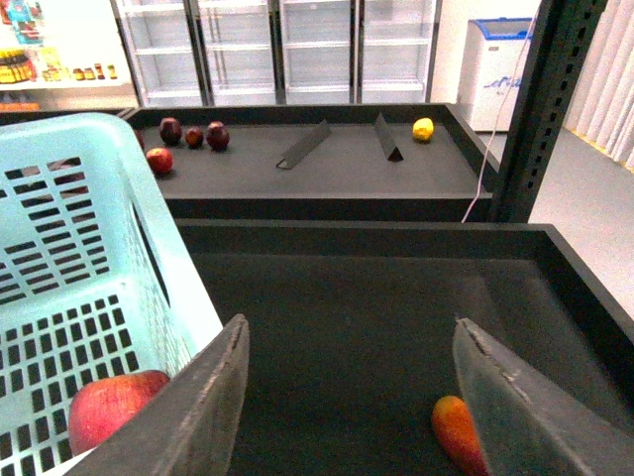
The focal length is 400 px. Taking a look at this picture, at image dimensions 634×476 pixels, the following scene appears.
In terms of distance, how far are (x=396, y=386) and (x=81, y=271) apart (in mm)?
420

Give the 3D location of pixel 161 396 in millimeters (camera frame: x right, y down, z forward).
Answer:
(-26, 26, 66)

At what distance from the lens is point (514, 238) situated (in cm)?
76.1

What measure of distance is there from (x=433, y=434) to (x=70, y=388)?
0.405 metres

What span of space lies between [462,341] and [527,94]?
0.716m

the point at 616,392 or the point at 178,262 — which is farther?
the point at 616,392

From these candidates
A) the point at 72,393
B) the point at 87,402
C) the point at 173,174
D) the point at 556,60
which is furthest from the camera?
the point at 173,174

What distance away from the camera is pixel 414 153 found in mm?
1233

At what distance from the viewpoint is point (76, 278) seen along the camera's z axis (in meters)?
0.405

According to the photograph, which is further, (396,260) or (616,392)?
(396,260)

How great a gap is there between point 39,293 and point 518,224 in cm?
77.7

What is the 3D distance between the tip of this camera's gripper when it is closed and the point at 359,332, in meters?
0.556

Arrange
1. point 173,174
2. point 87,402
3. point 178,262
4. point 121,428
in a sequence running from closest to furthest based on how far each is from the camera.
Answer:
point 121,428, point 178,262, point 87,402, point 173,174

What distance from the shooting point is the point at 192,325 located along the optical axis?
20.5 centimetres

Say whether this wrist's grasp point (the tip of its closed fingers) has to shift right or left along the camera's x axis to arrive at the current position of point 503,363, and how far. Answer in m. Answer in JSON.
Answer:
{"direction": "right", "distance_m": 0.029}

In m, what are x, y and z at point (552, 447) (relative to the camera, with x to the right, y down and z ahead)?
(0.039, 0.034, 0.065)

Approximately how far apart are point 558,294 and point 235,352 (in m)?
0.752

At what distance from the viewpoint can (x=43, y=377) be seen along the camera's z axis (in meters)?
0.361

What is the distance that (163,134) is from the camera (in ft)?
4.435

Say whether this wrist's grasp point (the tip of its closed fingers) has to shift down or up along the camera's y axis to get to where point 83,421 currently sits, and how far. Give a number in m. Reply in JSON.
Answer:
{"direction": "down", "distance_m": 0.104}

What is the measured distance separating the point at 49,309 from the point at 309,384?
0.334 m

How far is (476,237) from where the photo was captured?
0.767m

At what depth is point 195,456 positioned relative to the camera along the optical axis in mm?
72

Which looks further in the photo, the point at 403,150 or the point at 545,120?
the point at 403,150

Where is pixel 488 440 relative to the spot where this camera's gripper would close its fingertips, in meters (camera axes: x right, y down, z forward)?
(0.029, 0.020, -0.017)

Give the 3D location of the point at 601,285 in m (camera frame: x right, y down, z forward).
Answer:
(0.450, 0.067, 0.618)

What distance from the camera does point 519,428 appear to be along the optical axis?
0.073 metres
